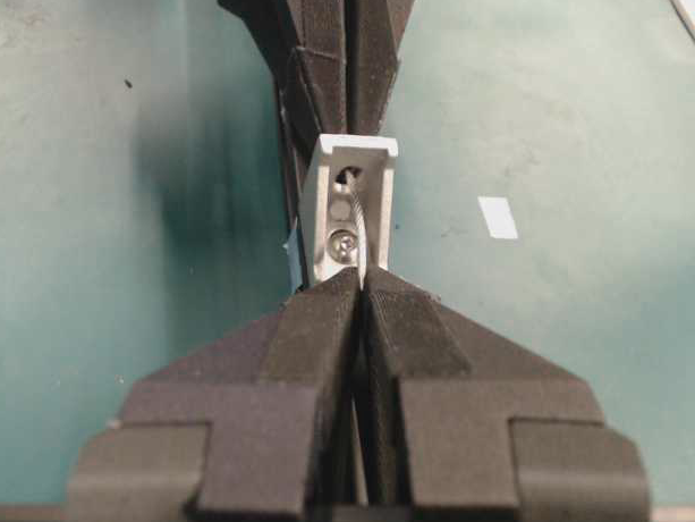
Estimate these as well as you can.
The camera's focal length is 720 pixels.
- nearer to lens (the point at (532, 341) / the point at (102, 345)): point at (532, 341)
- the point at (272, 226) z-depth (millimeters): 229
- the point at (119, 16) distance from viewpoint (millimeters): 268
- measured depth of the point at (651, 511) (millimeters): 84
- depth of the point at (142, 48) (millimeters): 261
